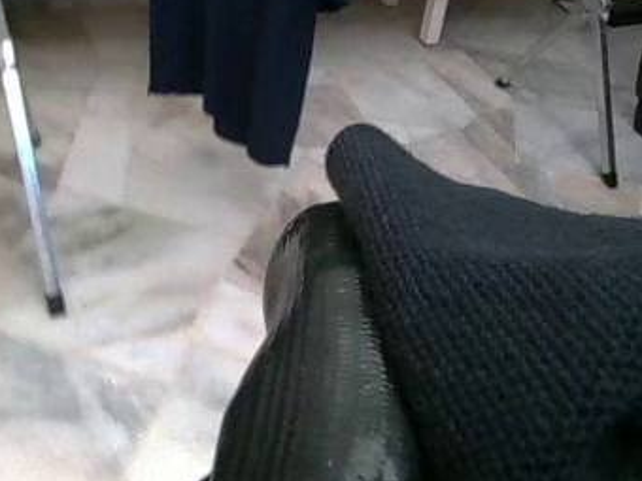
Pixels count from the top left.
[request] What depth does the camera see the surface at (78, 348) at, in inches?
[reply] 42.7
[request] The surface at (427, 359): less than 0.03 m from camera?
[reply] no
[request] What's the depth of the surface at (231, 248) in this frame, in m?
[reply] 1.265
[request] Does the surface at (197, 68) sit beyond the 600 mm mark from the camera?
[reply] yes
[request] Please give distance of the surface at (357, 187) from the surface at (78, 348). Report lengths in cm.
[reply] 106.9
